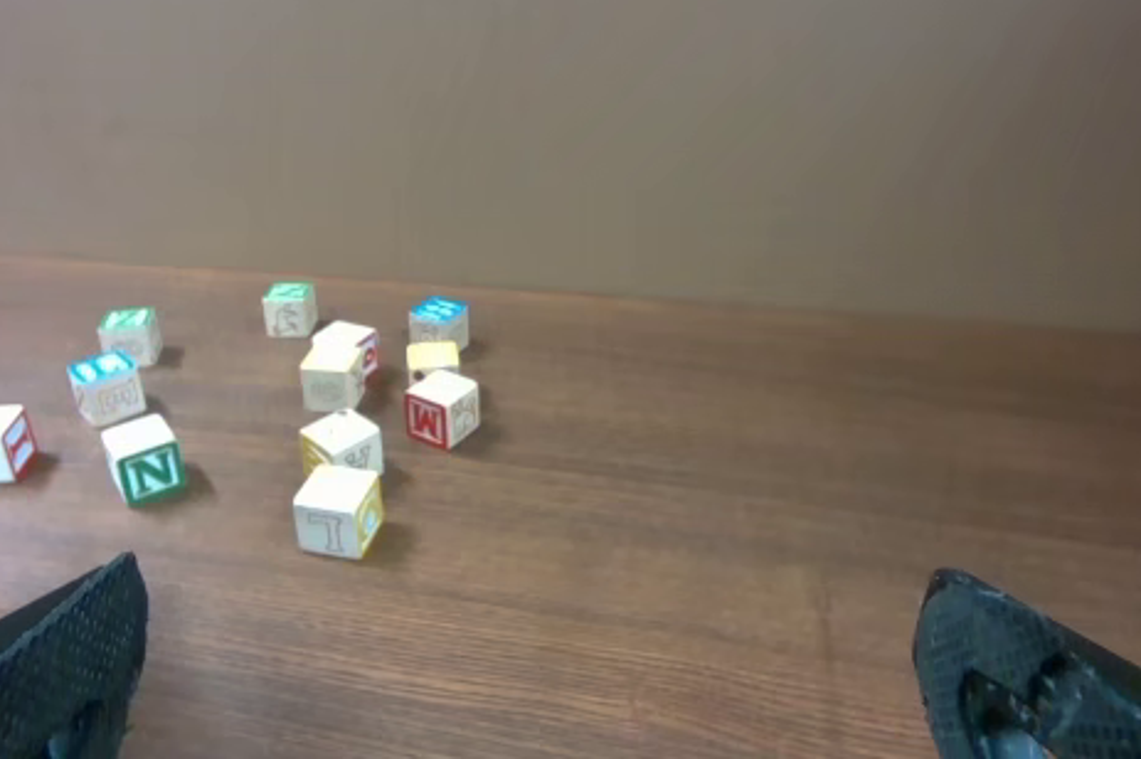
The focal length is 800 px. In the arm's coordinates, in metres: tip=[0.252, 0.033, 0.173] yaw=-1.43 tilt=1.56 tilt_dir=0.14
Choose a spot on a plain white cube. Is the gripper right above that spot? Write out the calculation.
Plain white cube: pixel (338, 513)
Where the gripper would land: below the picture
Offset right in the picture ≈ -0.086 m
Offset up in the picture ≈ 0.212 m
Picture right, in the arm's axes = (cos(yaw), sin(yaw)) = (cos(-1.43), sin(-1.43)) = (0.140, -0.990)
Picture up, in the arm's axes = (-sin(yaw), cos(yaw)) = (0.990, 0.140)
Move = offset right × picture right + offset up × picture up = -0.086 × (0.140, -0.990) + 0.212 × (0.990, 0.140) = (0.198, 0.115) m
New position = tip + move = (0.252, 0.033) + (0.198, 0.115) = (0.450, 0.148) m
Length of the move = √(0.198² + 0.115²) = 0.229 m
Lined up (within 0.02 m)? 0.229 ≥ 0.02, so no
